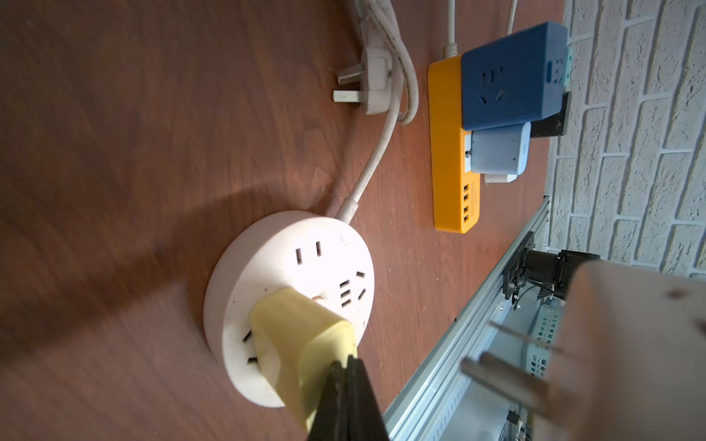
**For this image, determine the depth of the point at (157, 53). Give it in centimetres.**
9.4

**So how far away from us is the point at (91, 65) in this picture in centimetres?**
8.3

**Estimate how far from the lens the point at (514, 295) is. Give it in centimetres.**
54.0

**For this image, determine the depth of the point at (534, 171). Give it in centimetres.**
55.2

